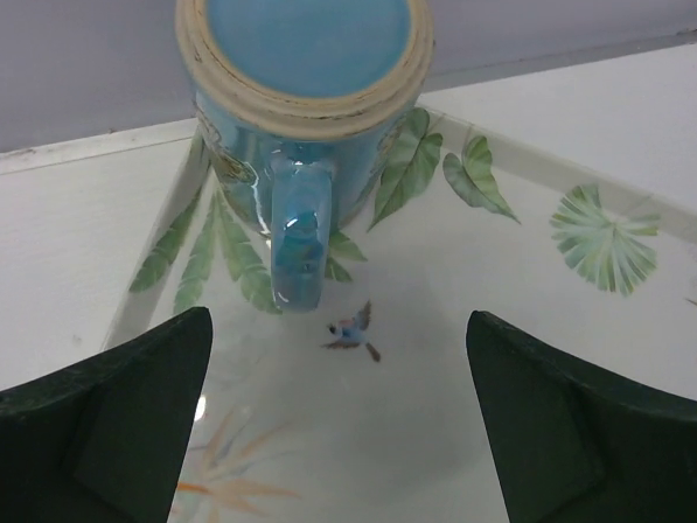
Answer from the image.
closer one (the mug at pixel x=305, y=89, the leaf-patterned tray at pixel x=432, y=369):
mug
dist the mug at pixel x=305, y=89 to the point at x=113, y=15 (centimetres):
10.0
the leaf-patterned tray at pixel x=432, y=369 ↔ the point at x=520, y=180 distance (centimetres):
12.2
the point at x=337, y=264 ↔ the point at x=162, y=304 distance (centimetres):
8.8
